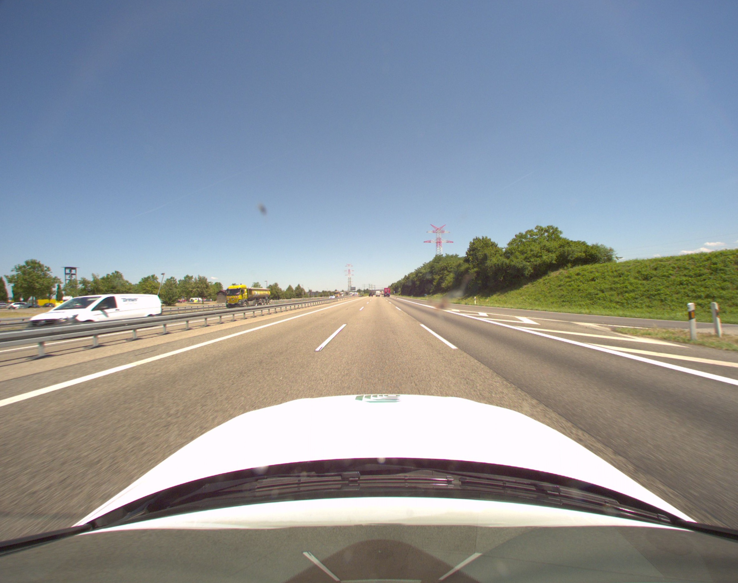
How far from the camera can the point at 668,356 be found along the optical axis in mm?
6396

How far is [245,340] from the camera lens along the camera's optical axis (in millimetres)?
9223

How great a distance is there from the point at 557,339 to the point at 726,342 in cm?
375

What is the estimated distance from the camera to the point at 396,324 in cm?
1351

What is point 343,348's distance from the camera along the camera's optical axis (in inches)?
304

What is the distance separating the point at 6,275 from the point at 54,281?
6148 millimetres

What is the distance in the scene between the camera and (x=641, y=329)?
10481mm

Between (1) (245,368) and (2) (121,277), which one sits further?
(2) (121,277)

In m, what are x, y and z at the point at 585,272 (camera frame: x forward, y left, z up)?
(27.84, -21.32, 1.77)

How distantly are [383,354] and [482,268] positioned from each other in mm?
41124

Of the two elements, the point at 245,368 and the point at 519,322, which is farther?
the point at 519,322

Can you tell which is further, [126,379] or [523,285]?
[523,285]

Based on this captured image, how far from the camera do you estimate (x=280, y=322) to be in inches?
595

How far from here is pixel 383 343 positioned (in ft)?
27.8

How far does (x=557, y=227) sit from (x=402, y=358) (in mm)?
43965

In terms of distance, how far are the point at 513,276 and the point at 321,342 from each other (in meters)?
34.2

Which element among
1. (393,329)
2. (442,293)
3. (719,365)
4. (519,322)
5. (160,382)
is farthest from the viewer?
(442,293)

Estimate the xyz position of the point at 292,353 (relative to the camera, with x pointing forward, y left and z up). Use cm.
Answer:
(707, 209, -162)

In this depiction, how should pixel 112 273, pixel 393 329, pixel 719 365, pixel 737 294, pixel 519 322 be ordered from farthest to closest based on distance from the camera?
pixel 112 273 → pixel 737 294 → pixel 519 322 → pixel 393 329 → pixel 719 365

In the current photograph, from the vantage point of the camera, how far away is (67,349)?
8.17 meters

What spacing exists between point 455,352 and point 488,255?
122ft

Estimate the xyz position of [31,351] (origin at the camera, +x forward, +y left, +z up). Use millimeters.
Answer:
(8215, 10194, -1808)

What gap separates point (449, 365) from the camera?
593 cm
